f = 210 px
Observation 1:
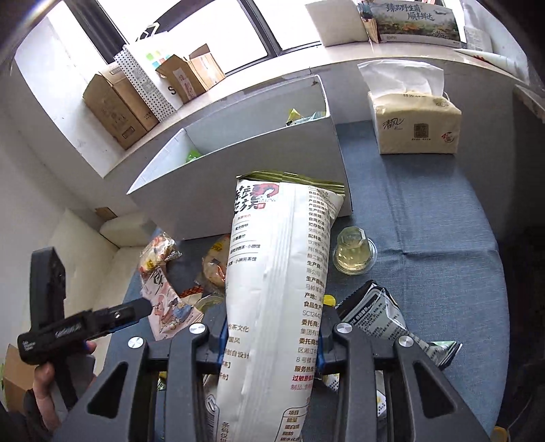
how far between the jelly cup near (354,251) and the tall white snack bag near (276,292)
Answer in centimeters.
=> around 12.9 cm
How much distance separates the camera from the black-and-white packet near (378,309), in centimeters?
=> around 13.1 cm
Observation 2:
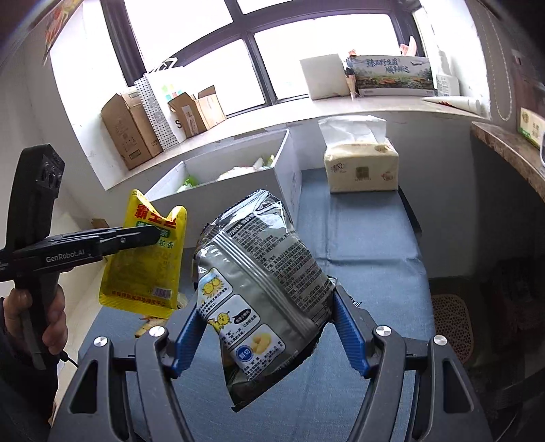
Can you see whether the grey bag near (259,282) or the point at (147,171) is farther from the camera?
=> the point at (147,171)
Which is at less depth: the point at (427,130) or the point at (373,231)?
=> the point at (373,231)
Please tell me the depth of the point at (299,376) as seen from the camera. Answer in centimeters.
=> around 17.0 cm
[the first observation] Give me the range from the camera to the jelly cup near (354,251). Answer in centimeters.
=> around 18.1 cm
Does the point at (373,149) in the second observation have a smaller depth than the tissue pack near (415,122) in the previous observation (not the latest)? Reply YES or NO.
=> NO
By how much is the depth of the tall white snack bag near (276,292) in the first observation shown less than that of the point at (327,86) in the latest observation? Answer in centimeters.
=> 54.3 cm
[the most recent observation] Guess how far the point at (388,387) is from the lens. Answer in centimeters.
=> around 4.3 cm
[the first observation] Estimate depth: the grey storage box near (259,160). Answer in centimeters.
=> around 18.3 cm
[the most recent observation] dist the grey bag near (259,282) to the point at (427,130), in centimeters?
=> around 50.6 cm
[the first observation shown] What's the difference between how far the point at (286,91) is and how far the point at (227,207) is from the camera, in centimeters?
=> around 4.1 cm
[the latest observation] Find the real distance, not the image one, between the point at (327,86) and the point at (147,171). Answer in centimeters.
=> around 73.3 cm
